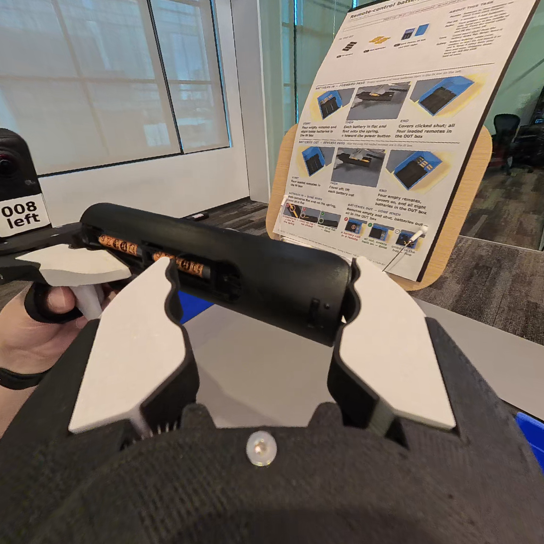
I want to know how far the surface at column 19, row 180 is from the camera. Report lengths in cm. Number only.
20.6
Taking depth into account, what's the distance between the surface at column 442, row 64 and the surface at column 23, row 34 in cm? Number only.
297.3
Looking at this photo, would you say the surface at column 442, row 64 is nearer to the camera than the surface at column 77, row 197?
Yes
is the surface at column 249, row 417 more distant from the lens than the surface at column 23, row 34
No
